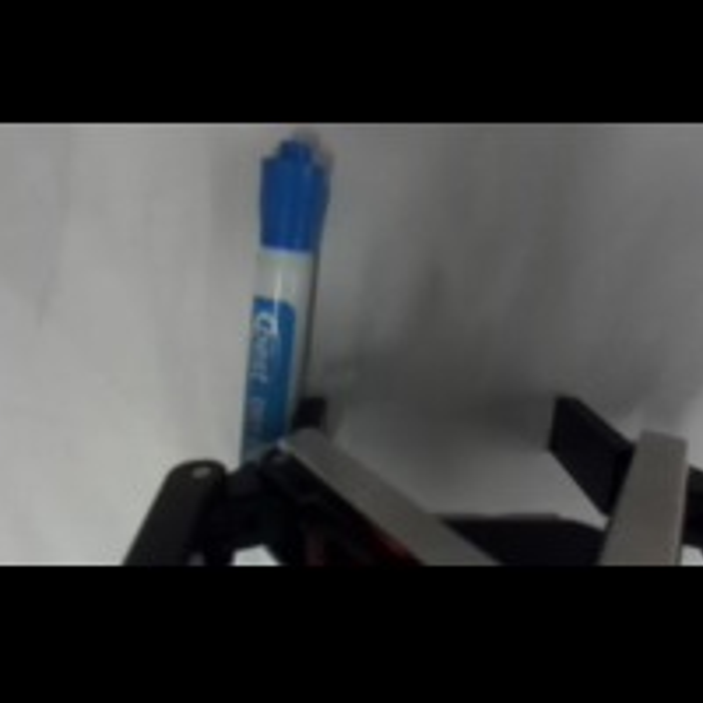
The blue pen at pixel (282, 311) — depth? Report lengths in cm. Around 12.7 cm
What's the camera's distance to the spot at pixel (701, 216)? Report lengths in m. Around 0.131 m
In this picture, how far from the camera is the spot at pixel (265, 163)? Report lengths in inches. Around 4.6 in
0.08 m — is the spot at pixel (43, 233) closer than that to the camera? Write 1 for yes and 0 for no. 0
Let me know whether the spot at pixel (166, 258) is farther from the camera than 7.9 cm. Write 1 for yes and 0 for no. 1
